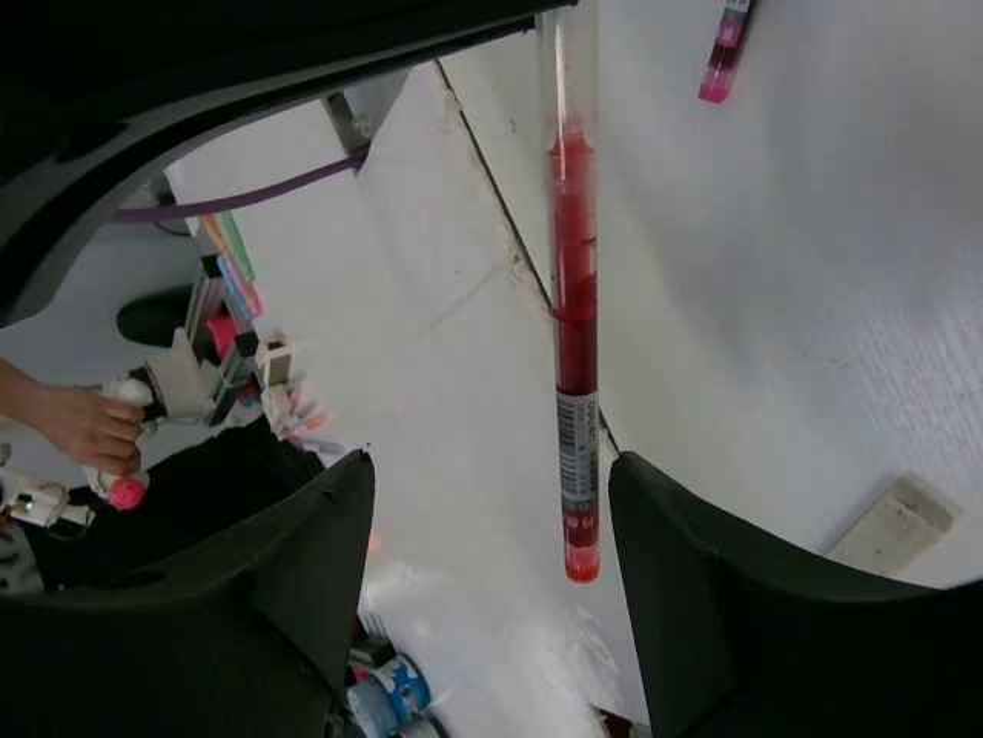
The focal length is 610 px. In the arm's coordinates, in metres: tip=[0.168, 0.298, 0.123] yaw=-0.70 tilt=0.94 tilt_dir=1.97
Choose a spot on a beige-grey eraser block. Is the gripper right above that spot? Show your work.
Beige-grey eraser block: pixel (913, 515)
Where the gripper would land: (774, 325)
Gap right in the image ≈ 0.064 m
Gap up in the image ≈ -0.047 m
Image right, in the arm's axes = (cos(yaw), sin(yaw)) = (cos(-0.70), sin(-0.70)) = (0.765, -0.644)
Image up, in the arm's axes = (-sin(yaw), cos(yaw)) = (0.644, 0.765)
Move = gap right · image right + gap up · image up = 0.064 · (0.765, -0.644) + (-0.047) · (0.644, 0.765) = (0.019, -0.077) m
New position = tip + move = (0.168, 0.298) + (0.019, -0.077) = (0.187, 0.221) m
Length of the move = √(0.019² + (-0.077)²) = 0.079 m
Lined up (within 0.02 m)? 0.079 ≥ 0.02, so no
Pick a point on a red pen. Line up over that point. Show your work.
Red pen: pixel (569, 29)
Where the gripper would land: (774, 325)
Gap right in the image ≈ 0.012 m, ignoring height (the point only appears left of the landing spot because of the viewpoint)
Gap up in the image ≈ 0.093 m
Image right, in the arm's axes = (cos(yaw), sin(yaw)) = (cos(-0.70), sin(-0.70)) = (0.765, -0.644)
Image up, in the arm's axes = (-sin(yaw), cos(yaw)) = (0.644, 0.765)
Move = gap right · image right + gap up · image up = 0.012 · (0.765, -0.644) + 0.093 · (0.644, 0.765) = (0.069, 0.063) m
New position = tip + move = (0.168, 0.298) + (0.069, 0.063) = (0.237, 0.361) m
Length of the move = √(0.069² + 0.063²) = 0.093 m
Lined up to begin with (within 0.02 m)? 0.093 ≥ 0.02, so no
